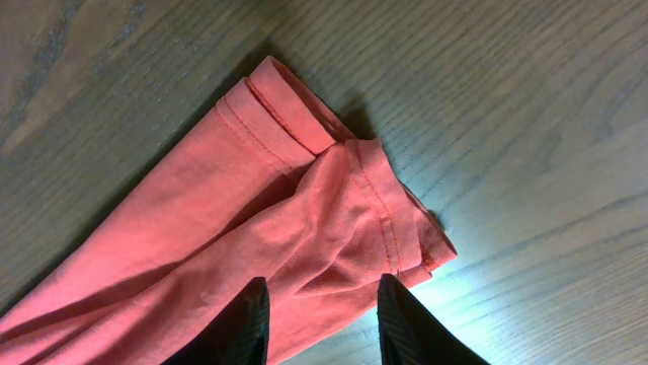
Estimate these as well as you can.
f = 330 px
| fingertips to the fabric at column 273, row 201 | 9.2 cm. |
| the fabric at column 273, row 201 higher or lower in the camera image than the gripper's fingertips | Higher. |
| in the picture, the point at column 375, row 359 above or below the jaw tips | Below. |
